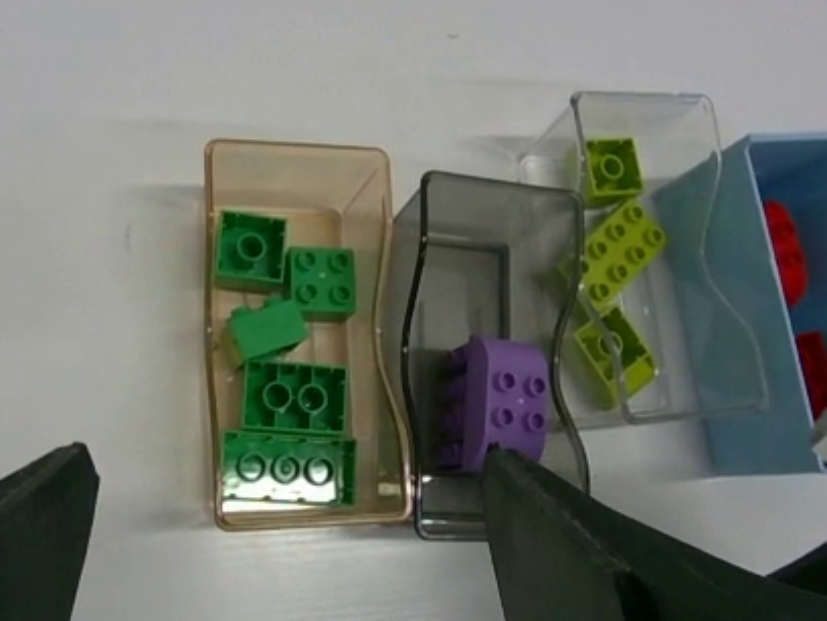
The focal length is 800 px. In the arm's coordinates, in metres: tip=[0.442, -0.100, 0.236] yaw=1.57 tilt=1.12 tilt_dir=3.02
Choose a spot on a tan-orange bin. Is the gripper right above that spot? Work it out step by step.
Tan-orange bin: at (298, 152)
Spot straight below the gripper: (188, 519)
Offset right in the picture: about 0.037 m
Offset up in the picture: about 0.152 m
Picture right, in the arm's axes = (cos(yaw), sin(yaw)) = (cos(1.57), sin(1.57)) = (0.001, 1.000)
Picture up, in the arm's axes = (-sin(yaw), cos(yaw)) = (-1.000, 0.001)
Move = offset right * picture right + offset up * picture up = 0.037 * (0.001, 1.000) + 0.152 * (-1.000, 0.001) = (-0.152, 0.037) m
Target = tip + move = (0.442, -0.100) + (-0.152, 0.037) = (0.290, -0.063) m
Length of the move = sqrt((-0.152)^2 + 0.037^2) = 0.156 m
Lined up (within 0.02 m)? 0.156 >= 0.02, so no
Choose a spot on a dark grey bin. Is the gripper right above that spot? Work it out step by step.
Dark grey bin: at (466, 245)
Spot straight below the gripper: (188, 519)
Offset right in the picture: about 0.141 m
Offset up in the picture: about 0.142 m
Picture right, in the arm's axes = (cos(yaw), sin(yaw)) = (cos(1.57), sin(1.57)) = (0.001, 1.000)
Picture up, in the arm's axes = (-sin(yaw), cos(yaw)) = (-1.000, 0.001)
Move = offset right * picture right + offset up * picture up = 0.141 * (0.001, 1.000) + 0.142 * (-1.000, 0.001) = (-0.142, 0.141) m
Target = tip + move = (0.442, -0.100) + (-0.142, 0.141) = (0.300, 0.041) m
Length of the move = sqrt((-0.142)^2 + 0.141^2) = 0.200 m
Lined up (within 0.02 m)? 0.200 >= 0.02, so no
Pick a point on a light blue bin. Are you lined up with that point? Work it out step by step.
Light blue bin: at (821, 183)
Spot straight below the gripper: (188, 519)
Offset right in the picture: about 0.329 m
Offset up in the picture: about 0.175 m
Picture right, in the arm's axes = (cos(yaw), sin(yaw)) = (cos(1.57), sin(1.57)) = (0.001, 1.000)
Picture up, in the arm's axes = (-sin(yaw), cos(yaw)) = (-1.000, 0.001)
Move = offset right * picture right + offset up * picture up = 0.329 * (0.001, 1.000) + 0.175 * (-1.000, 0.001) = (-0.175, 0.329) m
Target = tip + move = (0.442, -0.100) + (-0.175, 0.329) = (0.267, 0.229) m
Length of the move = sqrt((-0.175)^2 + 0.329^2) = 0.373 m
Lined up (within 0.02 m)? 0.373 >= 0.02, so no
